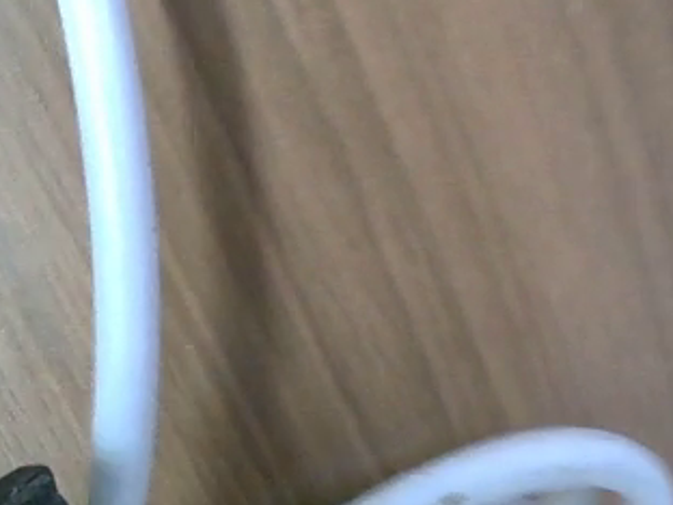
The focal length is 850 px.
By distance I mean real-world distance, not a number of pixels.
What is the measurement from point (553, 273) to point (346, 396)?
3.6 cm

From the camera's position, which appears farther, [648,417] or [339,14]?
[648,417]

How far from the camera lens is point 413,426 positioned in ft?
0.428

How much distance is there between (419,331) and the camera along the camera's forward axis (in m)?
0.126

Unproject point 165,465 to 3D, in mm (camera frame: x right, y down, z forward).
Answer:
(-25, 31, 129)

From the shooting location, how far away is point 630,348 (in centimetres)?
13.0

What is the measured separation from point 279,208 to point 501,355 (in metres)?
0.041

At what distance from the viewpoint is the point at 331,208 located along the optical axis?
0.120 m

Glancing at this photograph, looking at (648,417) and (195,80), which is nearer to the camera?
(195,80)

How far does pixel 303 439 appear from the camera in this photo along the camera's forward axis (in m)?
0.130

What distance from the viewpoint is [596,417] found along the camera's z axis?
133 mm

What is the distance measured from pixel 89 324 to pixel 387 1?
2.41 inches

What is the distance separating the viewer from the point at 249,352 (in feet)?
0.410

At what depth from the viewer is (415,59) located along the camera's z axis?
0.115 metres

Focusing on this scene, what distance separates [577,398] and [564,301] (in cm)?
1.7

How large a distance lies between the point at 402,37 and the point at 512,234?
0.108 ft

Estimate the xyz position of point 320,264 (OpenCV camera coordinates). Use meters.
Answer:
(-0.002, 0.002, 0.122)

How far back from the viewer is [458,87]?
116 millimetres

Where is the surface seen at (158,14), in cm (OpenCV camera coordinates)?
(-2.3, -3.1, 11.1)
